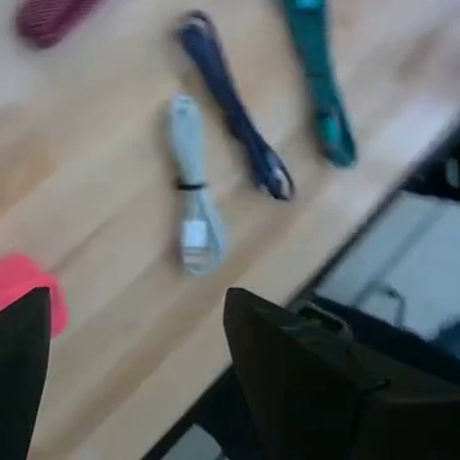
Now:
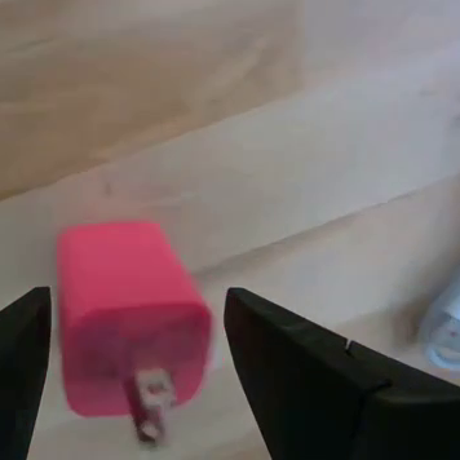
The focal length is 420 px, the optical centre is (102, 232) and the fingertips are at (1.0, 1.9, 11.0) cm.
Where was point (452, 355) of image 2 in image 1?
[198, 266]
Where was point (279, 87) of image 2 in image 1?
[47, 170]
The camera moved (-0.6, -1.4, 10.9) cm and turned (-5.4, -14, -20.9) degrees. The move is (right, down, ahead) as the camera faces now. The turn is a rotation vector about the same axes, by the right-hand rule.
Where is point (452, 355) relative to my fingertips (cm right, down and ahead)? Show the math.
In image 1: (198, 266)
Lens distortion: small
With the camera's turn undone = (198, 266) rotated by (5.4, 14, 20.9) degrees = (298, 282)
Shift in x = 298 − 452 = -154 px
Pixels from centre = 298 − 102 = 196 px
Depth = (focal length × move right − pixels from centre × move ahead) / shift = (420 × (-0.6) − 196 × 10.9) / (-154) = (-252 − 2136.4) / (-154) = -2388.4 / (-154) = 15.5 cm
Right of the camera ≈ 13.1 cm
Down from the camera ≈ 4.6 cm
From the fingertips = (right, down, depth) − fingertips = (13.1, 4.6, 15.5) − (1.0, 1.9, 11.0) = (12.1, 2.7, 4.5) cm
Would the fingertips close on that exact spot? no
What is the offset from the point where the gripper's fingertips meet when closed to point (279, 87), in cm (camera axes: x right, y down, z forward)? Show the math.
In image 1: (47, 170)
Lens distortion: small
With the camera's turn undone = (47, 170) rotated by (5.4, 14, 20.9) degrees = (182, 132)
Shift in x = 182 − 279 = -97 px
Pixels from centre = 182 − 102 = 80 px
Depth = (focal length × move right − pixels from centre × move ahead) / shift = (420 × (-0.6) − 80 × 10.9) / (-97) = (-252 − 872) / (-97) = -1124 / (-97) = 11.6 cm
Right of the camera = (x − centre x) × depth / focal length = (279 − 102) × 11.6 / 420 = 4.9 cm
Down from the camera = (y − centre y) × depth / focal length = (87 − 232) × 11.6 / 420 = -4.0 cm
From the fingertips = (right, down, depth) − fingertips = (4.9, -4.0, 11.6) − (1.0, 1.9, 11.0) = (3.9, -5.9, 0.6) cm
Would the fingertips close on that exact spot? no
